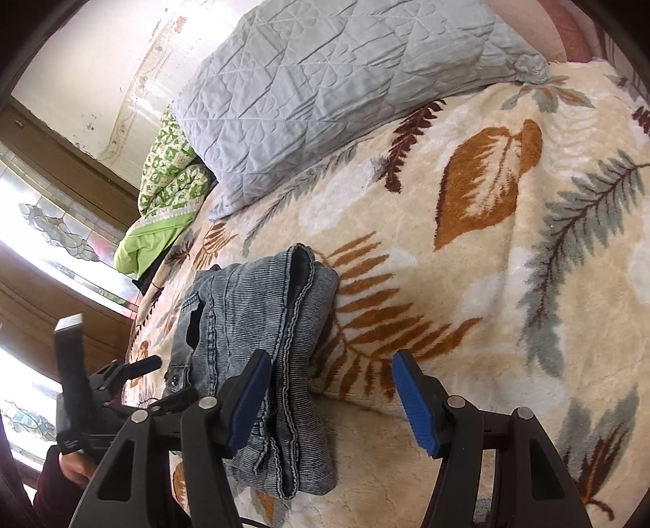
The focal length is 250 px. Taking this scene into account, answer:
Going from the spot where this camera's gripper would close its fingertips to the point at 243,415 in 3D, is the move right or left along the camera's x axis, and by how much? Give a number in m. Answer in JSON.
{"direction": "left", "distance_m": 0.032}

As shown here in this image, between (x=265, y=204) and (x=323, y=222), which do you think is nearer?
(x=323, y=222)

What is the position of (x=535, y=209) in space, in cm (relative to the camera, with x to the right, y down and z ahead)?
(14.4, -5.3, 12.4)

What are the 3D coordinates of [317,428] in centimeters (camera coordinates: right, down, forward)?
(-0.8, 9.4, 14.7)

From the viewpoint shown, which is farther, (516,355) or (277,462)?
(277,462)

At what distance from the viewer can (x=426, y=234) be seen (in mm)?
192

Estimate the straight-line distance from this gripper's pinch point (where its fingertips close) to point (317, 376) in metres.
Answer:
0.072

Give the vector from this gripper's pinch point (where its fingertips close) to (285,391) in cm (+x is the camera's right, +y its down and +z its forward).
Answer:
(-3.0, 3.2, 2.2)

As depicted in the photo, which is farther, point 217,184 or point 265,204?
point 217,184

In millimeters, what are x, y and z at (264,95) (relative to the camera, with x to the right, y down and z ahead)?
(-100, -292, 290)

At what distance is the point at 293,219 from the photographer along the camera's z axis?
315 mm

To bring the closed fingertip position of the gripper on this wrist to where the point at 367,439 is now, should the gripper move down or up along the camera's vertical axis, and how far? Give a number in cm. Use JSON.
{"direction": "down", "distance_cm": 6.7}

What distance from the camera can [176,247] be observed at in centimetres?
57.0

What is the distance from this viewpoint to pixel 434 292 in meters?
0.169

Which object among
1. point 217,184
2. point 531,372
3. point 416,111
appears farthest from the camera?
point 217,184

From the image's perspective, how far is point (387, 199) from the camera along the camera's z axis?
0.234m

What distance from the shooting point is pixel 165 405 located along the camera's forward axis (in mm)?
165

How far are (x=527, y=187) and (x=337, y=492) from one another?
0.862 ft

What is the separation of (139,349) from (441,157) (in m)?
0.720

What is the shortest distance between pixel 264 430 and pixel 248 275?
119 mm

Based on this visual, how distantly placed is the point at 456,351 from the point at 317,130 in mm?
312

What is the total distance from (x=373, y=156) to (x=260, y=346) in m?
0.247

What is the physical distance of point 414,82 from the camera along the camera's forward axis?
220mm

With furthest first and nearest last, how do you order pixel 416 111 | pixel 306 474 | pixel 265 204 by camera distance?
pixel 265 204 → pixel 416 111 → pixel 306 474

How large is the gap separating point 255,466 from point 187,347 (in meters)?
0.168

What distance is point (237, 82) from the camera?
296 millimetres

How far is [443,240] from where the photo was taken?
18.0 centimetres
